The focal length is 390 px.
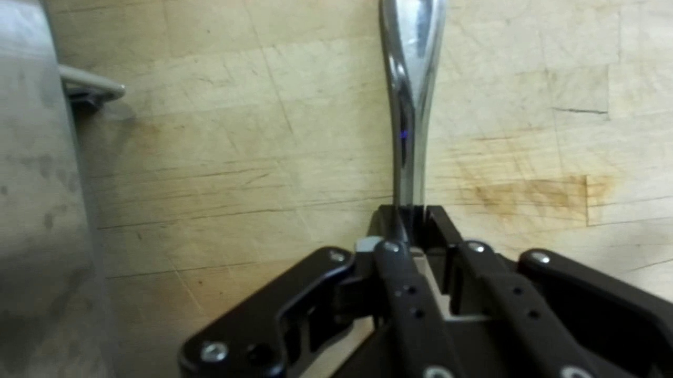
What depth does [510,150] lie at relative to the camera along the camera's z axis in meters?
0.170

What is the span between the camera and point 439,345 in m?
0.076

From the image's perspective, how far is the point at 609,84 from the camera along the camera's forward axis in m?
0.166

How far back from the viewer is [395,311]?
89mm

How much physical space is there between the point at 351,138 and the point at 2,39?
0.116 m

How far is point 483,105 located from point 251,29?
0.105 m

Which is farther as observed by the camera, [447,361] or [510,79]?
[510,79]

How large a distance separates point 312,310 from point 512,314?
0.163 ft

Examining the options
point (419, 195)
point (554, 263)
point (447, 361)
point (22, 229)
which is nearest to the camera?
point (447, 361)

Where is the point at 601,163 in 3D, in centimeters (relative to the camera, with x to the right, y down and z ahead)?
(11.5, -1.2, 17.0)

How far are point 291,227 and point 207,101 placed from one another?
0.067 metres

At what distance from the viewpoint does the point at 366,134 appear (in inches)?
6.68

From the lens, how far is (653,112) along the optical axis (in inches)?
6.57

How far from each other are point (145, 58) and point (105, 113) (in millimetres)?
30

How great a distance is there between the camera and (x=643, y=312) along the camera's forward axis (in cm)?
9.5

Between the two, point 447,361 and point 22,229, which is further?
point 22,229

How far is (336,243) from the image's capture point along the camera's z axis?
176mm

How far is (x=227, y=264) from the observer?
7.00 inches

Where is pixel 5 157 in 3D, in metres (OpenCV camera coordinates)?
(-0.077, -0.008, 0.090)

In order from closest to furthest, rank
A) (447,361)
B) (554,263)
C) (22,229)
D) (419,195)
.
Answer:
(447,361)
(22,229)
(554,263)
(419,195)

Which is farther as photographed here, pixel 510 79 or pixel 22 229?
pixel 510 79

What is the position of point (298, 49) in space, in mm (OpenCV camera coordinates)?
(-17, -61, 165)

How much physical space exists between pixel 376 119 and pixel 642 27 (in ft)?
0.385
